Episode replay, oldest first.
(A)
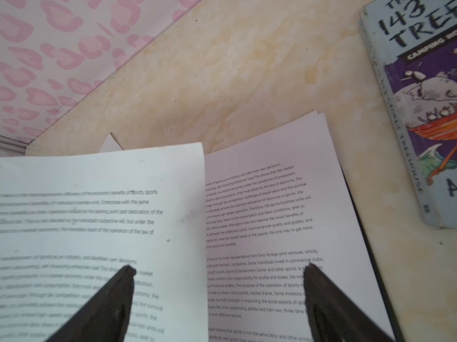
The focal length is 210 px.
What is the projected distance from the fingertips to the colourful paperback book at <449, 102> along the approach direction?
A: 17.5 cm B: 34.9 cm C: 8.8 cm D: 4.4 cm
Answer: C
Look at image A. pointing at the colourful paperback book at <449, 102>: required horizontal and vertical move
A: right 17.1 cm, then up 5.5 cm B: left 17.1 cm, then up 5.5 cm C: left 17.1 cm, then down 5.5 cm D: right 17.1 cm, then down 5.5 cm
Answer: A
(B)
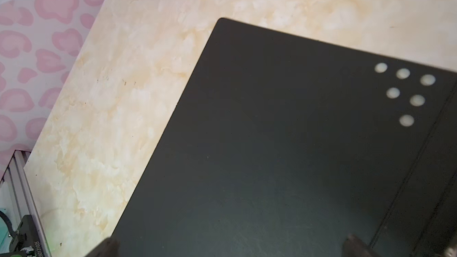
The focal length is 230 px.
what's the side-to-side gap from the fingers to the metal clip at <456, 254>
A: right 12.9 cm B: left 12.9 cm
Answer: A
